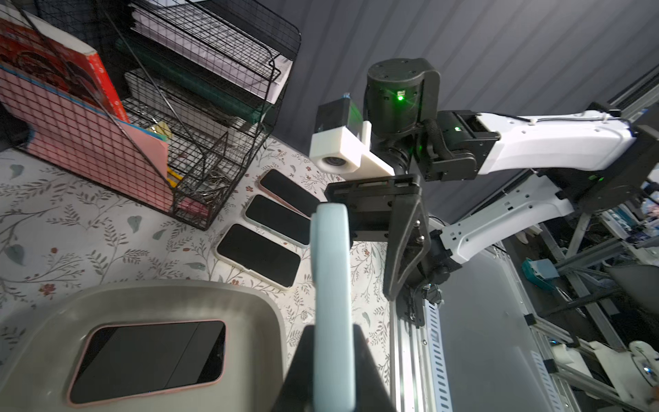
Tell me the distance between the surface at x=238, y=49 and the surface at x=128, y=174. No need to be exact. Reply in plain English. Somewhere around 0.31 m.
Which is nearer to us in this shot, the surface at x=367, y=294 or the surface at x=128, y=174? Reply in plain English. That would be the surface at x=128, y=174.
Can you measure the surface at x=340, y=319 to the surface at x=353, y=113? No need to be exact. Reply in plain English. Looks like 0.14 m.
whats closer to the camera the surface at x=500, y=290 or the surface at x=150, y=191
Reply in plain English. The surface at x=150, y=191 is the nearer one.
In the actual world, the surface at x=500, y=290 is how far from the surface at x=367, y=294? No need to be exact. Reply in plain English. Straight line: 0.53 m.
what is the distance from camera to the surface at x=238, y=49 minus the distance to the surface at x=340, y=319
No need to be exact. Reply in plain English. Roughly 0.41 m.
